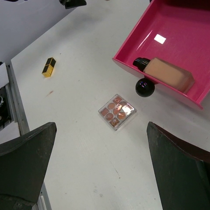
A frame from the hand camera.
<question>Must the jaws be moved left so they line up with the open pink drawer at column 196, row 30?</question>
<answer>No.</answer>
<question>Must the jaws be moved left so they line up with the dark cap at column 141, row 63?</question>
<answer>No.</answer>
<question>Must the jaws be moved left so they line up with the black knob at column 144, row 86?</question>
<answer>No.</answer>
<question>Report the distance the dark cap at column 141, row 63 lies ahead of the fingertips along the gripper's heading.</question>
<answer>15.5 centimetres.</answer>
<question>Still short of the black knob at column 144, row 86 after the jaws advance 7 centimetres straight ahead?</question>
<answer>Yes.</answer>
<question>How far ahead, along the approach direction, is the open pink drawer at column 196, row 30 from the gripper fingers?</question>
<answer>18.7 centimetres.</answer>
